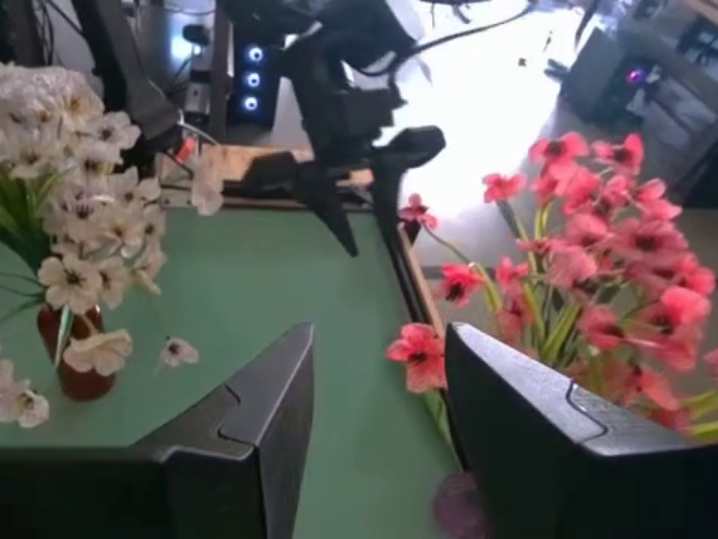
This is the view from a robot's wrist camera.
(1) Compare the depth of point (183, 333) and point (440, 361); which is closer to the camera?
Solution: point (440, 361)
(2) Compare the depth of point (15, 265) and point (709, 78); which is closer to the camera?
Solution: point (15, 265)
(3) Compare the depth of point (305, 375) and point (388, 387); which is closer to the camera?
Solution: point (305, 375)
